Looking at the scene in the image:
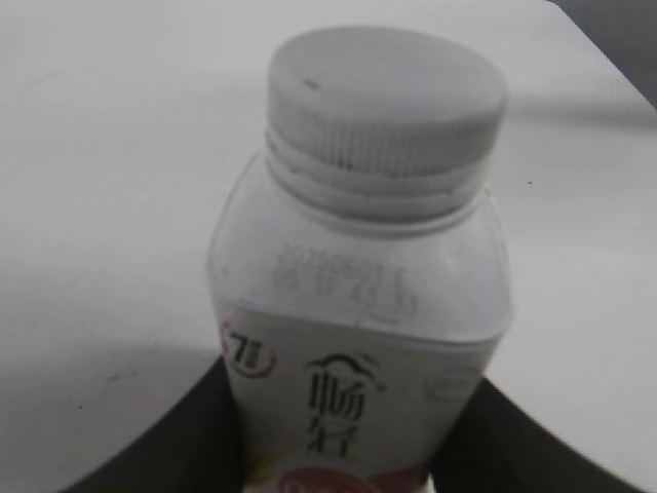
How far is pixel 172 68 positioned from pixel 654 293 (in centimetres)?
29.9

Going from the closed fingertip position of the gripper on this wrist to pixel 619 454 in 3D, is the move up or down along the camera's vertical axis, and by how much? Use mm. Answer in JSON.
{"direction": "down", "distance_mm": 35}

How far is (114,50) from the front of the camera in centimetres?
35.0

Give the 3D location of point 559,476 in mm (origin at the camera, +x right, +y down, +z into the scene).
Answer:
(31, 33, 69)

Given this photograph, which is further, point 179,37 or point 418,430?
point 179,37

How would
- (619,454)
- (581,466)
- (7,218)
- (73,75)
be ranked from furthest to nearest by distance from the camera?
(73,75)
(7,218)
(619,454)
(581,466)

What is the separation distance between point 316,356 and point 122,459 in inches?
1.25

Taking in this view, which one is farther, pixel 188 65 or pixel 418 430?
pixel 188 65

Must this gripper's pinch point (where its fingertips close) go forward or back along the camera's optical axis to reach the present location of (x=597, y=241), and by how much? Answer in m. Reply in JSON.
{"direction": "forward", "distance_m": 0.119}

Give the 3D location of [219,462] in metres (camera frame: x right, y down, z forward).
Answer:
(-0.018, 0.039, 0.084)

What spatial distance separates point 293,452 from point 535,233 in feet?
0.602

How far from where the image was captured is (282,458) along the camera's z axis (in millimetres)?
95

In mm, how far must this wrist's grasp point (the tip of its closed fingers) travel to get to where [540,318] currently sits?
113

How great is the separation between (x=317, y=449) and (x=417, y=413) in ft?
0.063

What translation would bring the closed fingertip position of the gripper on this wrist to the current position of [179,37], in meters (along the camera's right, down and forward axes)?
(-0.112, -0.176, 0.252)

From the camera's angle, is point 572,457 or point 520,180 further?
point 520,180

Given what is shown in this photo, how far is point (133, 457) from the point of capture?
7.5 cm

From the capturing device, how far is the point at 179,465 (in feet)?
0.236

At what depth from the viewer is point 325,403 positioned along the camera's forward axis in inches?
3.34

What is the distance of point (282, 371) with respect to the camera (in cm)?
8.4

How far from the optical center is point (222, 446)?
0.087 meters

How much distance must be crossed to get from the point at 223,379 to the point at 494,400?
50 millimetres

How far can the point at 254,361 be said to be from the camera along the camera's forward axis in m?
0.085

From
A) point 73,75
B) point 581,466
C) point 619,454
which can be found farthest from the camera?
point 73,75

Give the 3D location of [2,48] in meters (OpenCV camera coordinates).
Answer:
(-0.220, -0.122, 0.343)

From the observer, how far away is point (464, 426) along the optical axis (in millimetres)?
88
